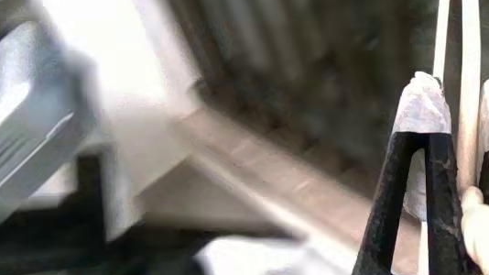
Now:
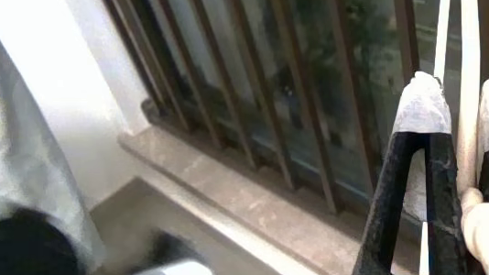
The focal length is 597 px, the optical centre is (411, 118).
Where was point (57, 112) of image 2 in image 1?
[111, 94]
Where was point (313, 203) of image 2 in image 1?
[361, 182]
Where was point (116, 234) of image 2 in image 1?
[165, 213]
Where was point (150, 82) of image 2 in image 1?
[203, 63]
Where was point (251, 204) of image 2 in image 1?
[299, 184]
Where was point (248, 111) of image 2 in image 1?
[296, 93]
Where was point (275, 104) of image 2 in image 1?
[322, 86]
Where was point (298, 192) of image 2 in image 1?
[345, 173]
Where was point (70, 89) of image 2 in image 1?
[125, 72]
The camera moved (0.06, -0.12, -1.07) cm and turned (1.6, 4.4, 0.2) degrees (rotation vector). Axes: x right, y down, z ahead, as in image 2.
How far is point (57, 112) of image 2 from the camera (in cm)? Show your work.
Match in image 1: (111, 94)
Lens distortion: small
Without the rotation = (111, 94) rotated by (-1.6, -4.4, -0.2) degrees = (51, 111)
Parallax in x = 51 - 57 = -6 px, too small to triangulate
Depth: about 151.4 cm
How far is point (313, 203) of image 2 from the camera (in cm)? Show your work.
Match in image 1: (361, 182)
Lens distortion: small
Without the rotation = (361, 182) rotated by (-1.6, -4.4, -0.2) degrees = (314, 200)
Parallax in y = 200 - 203 = -3 px, too small to triangulate
Depth: about 143.4 cm
